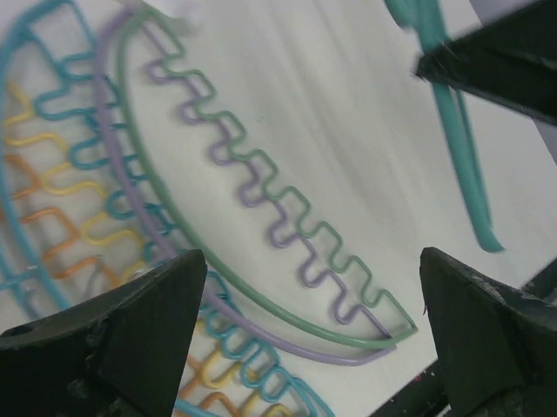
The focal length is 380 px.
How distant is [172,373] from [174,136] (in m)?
0.266

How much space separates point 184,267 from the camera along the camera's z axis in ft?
0.427

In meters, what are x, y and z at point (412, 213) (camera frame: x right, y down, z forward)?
(0.159, 0.006, 0.434)

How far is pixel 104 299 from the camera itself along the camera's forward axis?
10.0 centimetres

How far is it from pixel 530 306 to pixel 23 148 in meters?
0.338

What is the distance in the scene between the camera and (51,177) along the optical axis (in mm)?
301

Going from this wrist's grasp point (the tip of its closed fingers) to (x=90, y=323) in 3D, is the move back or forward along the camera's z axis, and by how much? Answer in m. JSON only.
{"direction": "back", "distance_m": 0.066}

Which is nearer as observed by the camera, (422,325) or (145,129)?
(145,129)

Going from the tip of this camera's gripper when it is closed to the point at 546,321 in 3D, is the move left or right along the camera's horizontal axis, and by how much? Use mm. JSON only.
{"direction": "right", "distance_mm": 41}

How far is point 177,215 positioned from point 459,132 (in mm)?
229

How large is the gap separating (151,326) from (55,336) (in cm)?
3.4

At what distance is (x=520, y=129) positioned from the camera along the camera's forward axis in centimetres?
58.4

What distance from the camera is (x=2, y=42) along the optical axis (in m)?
0.310

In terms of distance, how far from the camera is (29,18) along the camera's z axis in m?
0.324

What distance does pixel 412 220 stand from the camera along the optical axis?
17.01 inches

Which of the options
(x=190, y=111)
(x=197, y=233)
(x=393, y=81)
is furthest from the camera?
(x=393, y=81)

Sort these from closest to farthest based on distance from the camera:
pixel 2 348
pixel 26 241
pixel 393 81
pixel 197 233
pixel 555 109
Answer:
1. pixel 2 348
2. pixel 555 109
3. pixel 26 241
4. pixel 197 233
5. pixel 393 81

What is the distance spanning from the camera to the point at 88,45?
1.120ft

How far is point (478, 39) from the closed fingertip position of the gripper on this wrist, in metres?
0.140

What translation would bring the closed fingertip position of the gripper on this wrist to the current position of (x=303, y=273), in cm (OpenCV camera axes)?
(1.1, 4.2, 20.9)

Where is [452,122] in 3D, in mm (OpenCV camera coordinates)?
(102, -51, 212)

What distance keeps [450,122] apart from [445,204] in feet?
0.907

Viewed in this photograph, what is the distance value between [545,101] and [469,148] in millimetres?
52

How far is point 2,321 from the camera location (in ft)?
0.866

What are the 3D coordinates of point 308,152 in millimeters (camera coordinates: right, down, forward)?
(33, -60, 403)

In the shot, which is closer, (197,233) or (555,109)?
(555,109)

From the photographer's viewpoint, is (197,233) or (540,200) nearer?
(197,233)
